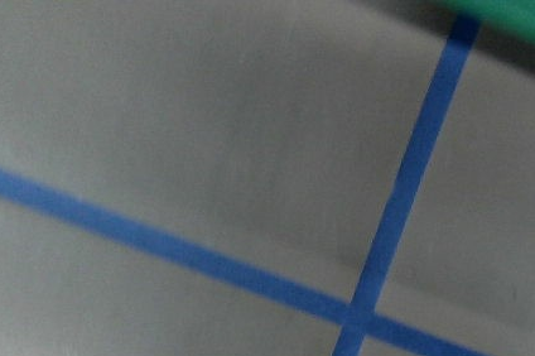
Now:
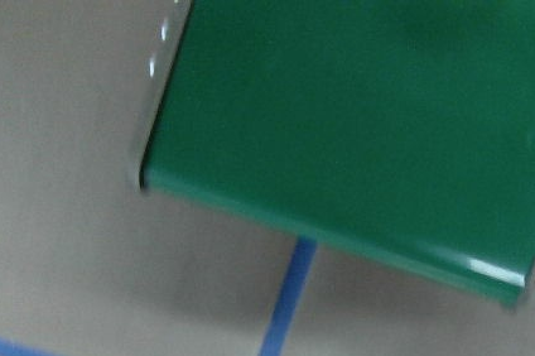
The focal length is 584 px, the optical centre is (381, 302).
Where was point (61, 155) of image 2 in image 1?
out of view
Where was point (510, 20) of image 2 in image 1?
out of view
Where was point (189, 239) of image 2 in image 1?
[303, 79]
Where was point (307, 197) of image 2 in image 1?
out of view
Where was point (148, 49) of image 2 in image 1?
out of view
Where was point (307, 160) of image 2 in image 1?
out of view
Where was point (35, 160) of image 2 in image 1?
out of view
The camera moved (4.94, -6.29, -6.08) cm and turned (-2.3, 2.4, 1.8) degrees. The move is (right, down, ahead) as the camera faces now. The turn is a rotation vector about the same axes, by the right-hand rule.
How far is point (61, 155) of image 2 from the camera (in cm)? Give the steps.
Same point in image 1: out of view, so can't triangulate
Depth by eye ~ 26.8 cm
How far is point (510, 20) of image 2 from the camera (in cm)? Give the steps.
Same point in image 1: out of view, so can't triangulate
Depth by eye ~ 21.0 cm
